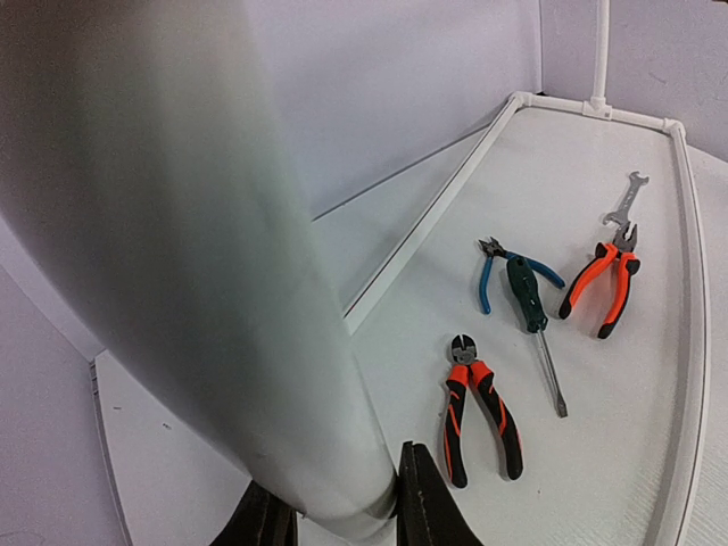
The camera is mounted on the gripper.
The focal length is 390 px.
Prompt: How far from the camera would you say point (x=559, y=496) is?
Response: 10.0 in.

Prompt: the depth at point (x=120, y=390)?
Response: 17.1 in.

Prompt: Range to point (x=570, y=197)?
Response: 20.5 in.

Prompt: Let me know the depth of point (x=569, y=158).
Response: 23.5 in.

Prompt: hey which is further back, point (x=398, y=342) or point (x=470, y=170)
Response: Point (x=470, y=170).

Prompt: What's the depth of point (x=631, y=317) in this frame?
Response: 14.0 in.

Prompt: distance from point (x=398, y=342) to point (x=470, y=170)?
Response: 13.7 in.

